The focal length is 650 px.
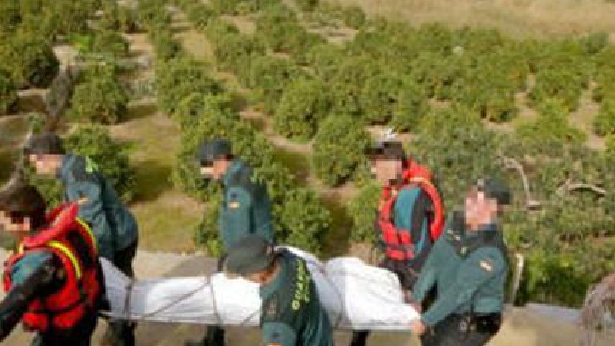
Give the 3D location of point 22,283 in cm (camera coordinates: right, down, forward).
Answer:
(-149, 58, 329)

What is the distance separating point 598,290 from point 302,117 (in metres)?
11.6

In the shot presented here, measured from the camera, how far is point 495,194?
416 cm

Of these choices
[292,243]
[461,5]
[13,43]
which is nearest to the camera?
[292,243]

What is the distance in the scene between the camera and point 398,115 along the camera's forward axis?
17138mm

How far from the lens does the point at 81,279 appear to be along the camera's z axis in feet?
11.7

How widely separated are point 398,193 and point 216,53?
1905 cm

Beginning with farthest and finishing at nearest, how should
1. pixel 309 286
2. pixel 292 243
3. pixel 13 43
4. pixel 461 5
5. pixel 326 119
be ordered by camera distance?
pixel 461 5
pixel 13 43
pixel 326 119
pixel 292 243
pixel 309 286

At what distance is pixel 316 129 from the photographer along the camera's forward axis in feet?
55.2

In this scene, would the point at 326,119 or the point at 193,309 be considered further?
the point at 326,119

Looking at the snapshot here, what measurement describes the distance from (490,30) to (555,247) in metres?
19.3

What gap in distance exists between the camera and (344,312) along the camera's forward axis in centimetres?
479

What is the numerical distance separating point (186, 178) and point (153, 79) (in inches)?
347

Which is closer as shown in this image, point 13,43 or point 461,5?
point 13,43

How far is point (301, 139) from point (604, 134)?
27.1 feet

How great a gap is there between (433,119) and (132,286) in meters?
11.3

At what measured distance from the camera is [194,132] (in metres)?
13.6

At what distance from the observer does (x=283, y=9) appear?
3186 centimetres

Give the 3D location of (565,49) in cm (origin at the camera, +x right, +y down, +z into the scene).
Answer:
(926, -449, 2451)

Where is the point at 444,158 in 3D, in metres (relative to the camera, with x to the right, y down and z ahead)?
(2.28, -0.25, 11.25)

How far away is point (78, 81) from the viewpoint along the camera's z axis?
18.7 meters

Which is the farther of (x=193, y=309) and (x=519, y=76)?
(x=519, y=76)

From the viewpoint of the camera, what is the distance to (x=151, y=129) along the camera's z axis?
17.1 m
